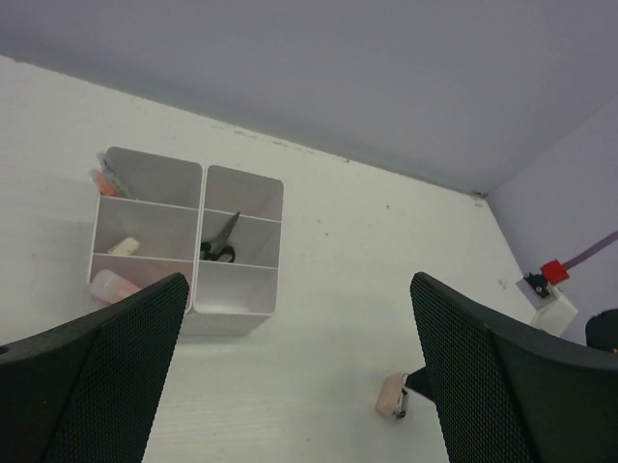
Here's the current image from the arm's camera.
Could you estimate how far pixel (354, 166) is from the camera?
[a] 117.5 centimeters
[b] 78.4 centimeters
b
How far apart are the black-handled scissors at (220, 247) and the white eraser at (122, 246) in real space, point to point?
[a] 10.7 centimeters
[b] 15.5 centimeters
a
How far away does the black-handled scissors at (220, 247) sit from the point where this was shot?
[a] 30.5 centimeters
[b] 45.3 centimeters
b
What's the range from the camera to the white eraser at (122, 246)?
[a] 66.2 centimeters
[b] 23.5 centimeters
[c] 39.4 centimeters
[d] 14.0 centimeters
c
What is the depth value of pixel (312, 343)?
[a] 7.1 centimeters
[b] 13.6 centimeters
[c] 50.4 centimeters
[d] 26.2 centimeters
c
